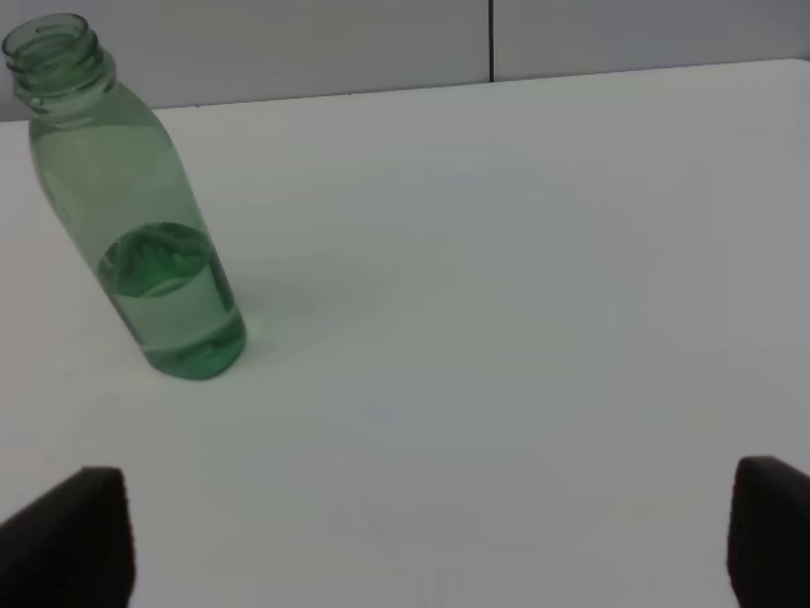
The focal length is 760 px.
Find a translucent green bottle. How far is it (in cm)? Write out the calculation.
Position in the image: (114, 180)
Edge pixels: (65, 226), (182, 167)
Apparent size = sqrt((182 - 65)^2 + (226 - 167)^2) = 131 px
Actual size ≈ 6.3 cm
Depth = focal length * actual size / apparent size = 760 * 6.3 / 131 = 36.5 cm
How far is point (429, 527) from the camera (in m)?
0.389
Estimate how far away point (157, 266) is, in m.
0.399
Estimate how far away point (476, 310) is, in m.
0.490
